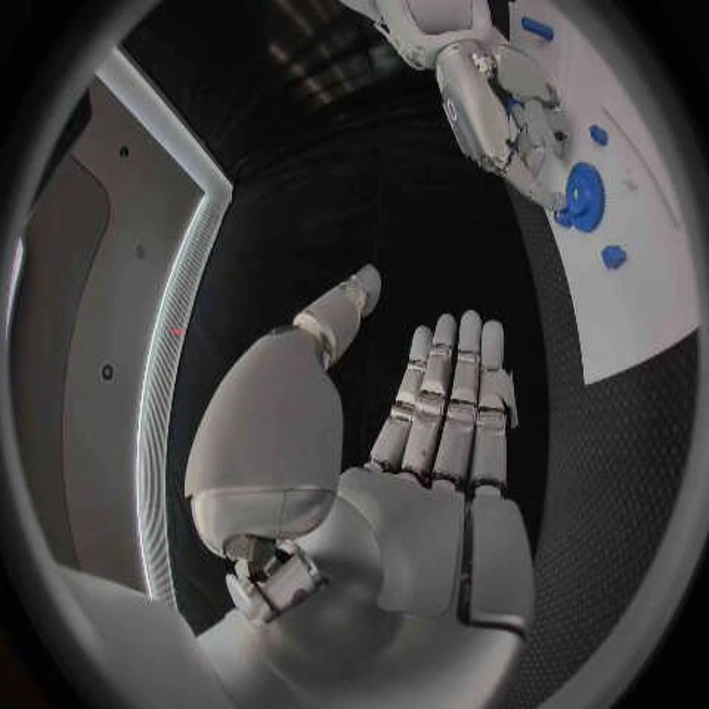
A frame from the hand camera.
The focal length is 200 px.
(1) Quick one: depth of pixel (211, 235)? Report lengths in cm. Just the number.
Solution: 125.5
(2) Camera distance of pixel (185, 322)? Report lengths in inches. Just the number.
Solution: 44.9
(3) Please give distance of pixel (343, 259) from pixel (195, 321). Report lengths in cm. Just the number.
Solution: 111.0
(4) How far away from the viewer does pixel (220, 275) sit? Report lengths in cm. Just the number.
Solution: 111.0
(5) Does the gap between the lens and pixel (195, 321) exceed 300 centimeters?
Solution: no
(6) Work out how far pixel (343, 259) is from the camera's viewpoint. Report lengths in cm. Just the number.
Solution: 79.7
